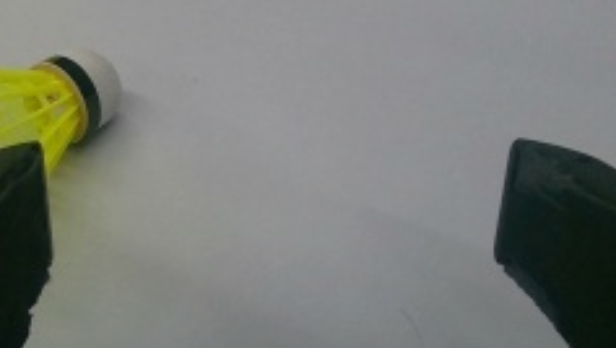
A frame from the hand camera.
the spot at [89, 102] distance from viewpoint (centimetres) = 16.0
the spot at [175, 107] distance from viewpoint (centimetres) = 18.5
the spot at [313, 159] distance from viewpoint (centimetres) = 17.2
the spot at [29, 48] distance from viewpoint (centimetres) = 20.4
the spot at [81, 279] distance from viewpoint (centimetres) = 14.1
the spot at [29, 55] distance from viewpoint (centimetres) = 20.1
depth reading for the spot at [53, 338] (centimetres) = 13.0
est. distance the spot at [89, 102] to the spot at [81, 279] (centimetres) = 5.2
